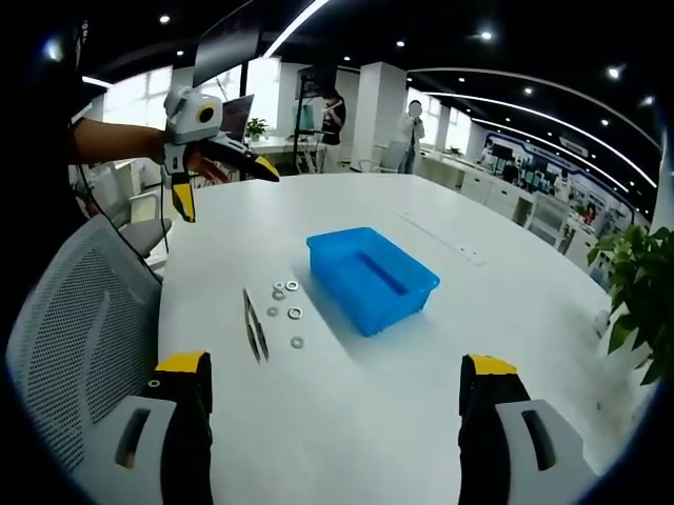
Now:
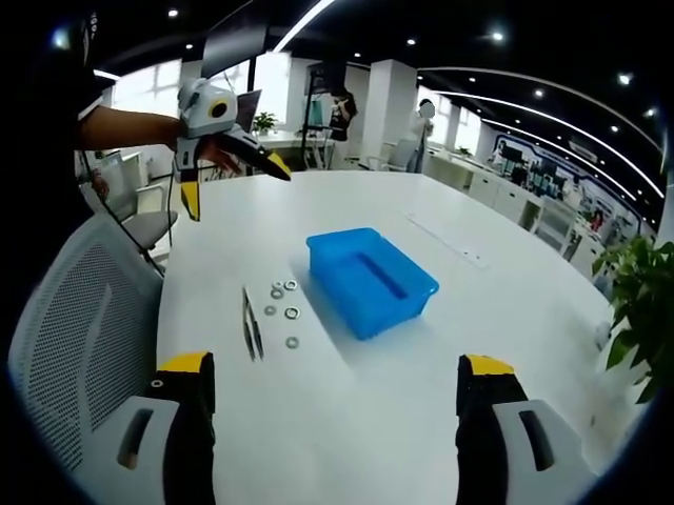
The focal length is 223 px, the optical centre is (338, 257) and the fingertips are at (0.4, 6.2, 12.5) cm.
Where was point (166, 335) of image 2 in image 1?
[167, 339]
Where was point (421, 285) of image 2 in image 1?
[422, 281]
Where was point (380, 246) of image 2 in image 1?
[379, 245]
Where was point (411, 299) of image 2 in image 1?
[412, 295]
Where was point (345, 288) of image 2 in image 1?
[349, 285]
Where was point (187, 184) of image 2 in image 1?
[180, 186]
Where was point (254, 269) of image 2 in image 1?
[253, 272]
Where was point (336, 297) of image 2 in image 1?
[339, 295]
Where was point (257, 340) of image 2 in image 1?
[262, 342]
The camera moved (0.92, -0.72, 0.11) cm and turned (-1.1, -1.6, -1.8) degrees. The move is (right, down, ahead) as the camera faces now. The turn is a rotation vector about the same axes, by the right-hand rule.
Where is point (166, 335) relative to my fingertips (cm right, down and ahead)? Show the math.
Match in image 1: (167, 339)
Lens distortion: too large to triangulate
Estimated depth ≈ 20.6 cm
Right of the camera ≈ -21.6 cm
Down from the camera ≈ 9.8 cm
Offset = (right, down, depth) - fingertips = (-21.6, 9.8, 20.6) - (0.4, 6.2, 12.5) = (-22.0, 3.6, 8.1) cm
If I closed now, would that point be between the fingertips? no
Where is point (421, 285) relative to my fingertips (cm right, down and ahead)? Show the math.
Match in image 1: (422, 281)
Lens distortion: small
Corrected for the turn = (422, 281) rotated by (1.1, 1.6, 1.8) degrees = (428, 280)
Parallax in x = 428 - 421 = 7 px, too small to triangulate
Estimated depth ≈ 29.0 cm
Right of the camera ≈ 11.4 cm
Down from the camera ≈ 3.9 cm
Offset = (right, down, depth) - fingertips = (11.4, 3.9, 29.0) - (0.4, 6.2, 12.5) = (11.0, -2.3, 16.5) cm
If I closed now, would that point be between the fingertips? no
